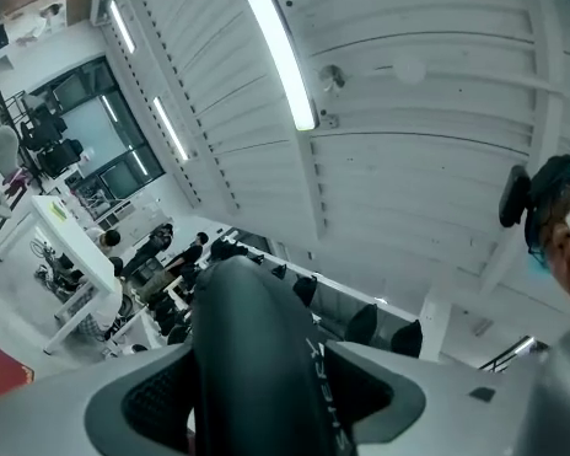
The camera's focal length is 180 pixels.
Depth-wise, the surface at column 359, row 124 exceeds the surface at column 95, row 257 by 0.56m.
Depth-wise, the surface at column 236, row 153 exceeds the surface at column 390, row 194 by 0.97m.
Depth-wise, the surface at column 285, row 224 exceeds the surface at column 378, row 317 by 1.99m.
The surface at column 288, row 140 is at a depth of 2.07m.
